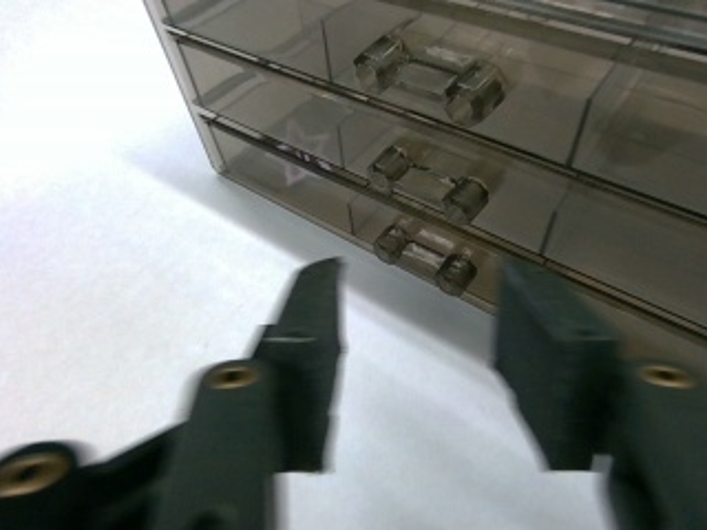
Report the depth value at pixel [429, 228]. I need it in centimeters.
About 15.9 centimeters from the camera.
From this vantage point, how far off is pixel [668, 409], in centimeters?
The camera is 5.9 centimeters from pixel [668, 409].
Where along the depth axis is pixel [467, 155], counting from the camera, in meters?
The depth is 0.127 meters.
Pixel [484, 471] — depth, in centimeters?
13.7 centimeters.
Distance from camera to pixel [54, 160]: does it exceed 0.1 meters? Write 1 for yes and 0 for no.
1
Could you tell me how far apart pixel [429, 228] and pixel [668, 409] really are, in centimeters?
~10.6 centimeters
